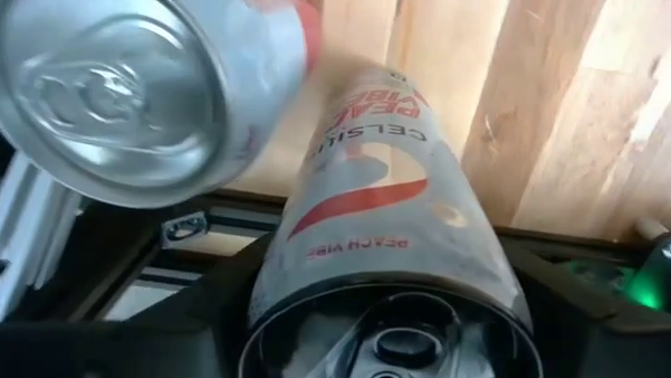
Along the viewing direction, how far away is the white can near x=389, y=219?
The depth is 7 cm.

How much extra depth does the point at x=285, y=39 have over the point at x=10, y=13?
3 cm more distance.

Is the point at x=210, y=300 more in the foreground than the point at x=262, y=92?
Yes

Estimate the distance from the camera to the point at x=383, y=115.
I'd say 11 cm.

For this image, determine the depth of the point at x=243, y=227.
I'd estimate 23 cm.

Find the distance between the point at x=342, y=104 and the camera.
Depth: 14 cm.

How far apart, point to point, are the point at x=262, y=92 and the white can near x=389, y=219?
Close to 5 cm.

